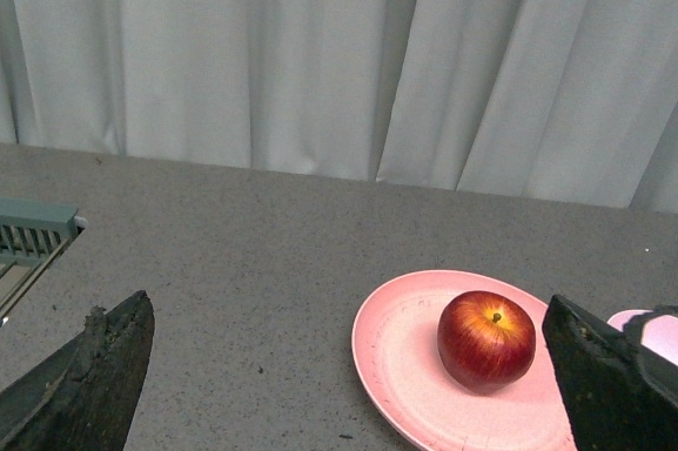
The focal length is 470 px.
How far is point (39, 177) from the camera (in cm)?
70.5
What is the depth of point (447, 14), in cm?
59.2
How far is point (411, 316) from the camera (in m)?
0.481
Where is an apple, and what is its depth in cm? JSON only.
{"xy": [485, 332], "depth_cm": 38.1}
